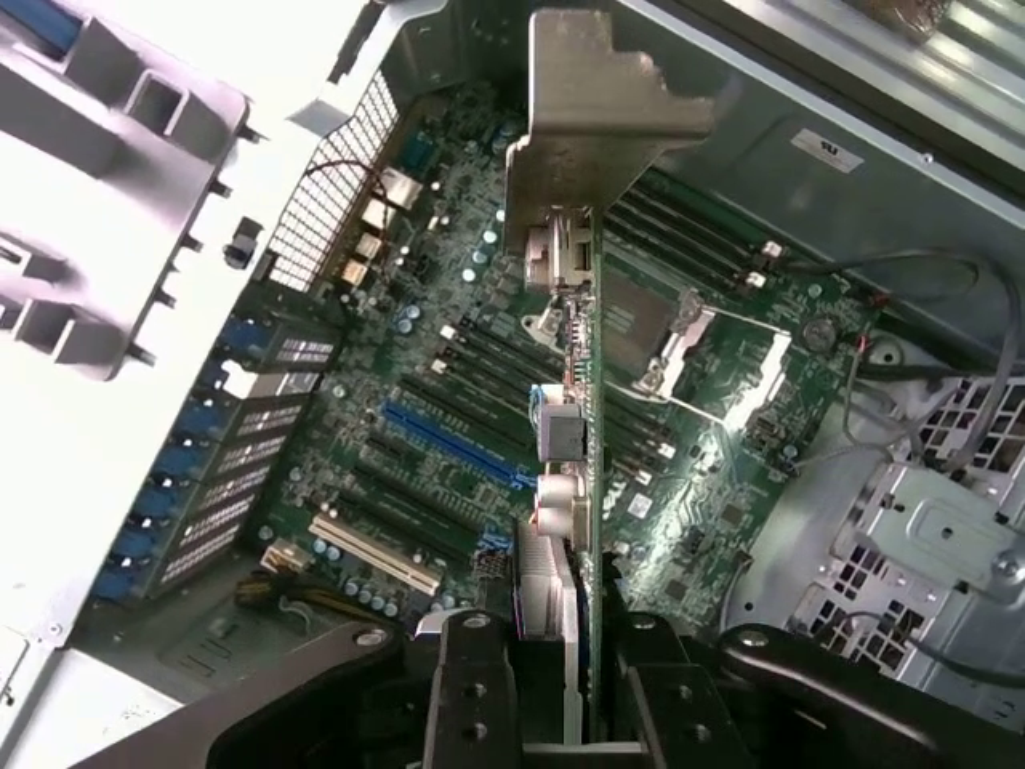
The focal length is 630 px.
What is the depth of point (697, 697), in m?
0.083
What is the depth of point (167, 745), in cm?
7.3
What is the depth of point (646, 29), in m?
0.250
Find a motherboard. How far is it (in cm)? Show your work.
Pixel: (716, 364)
Edges: (323, 293), (765, 522)
Size in the image = sqrt((765 - 323)^2 + (522 - 293)^2) = 498 px
Real size: about 30.5 cm
Distance from the camera = focal length * real size / size in the image = 630 * 30.5 / 498 = 38.6 cm
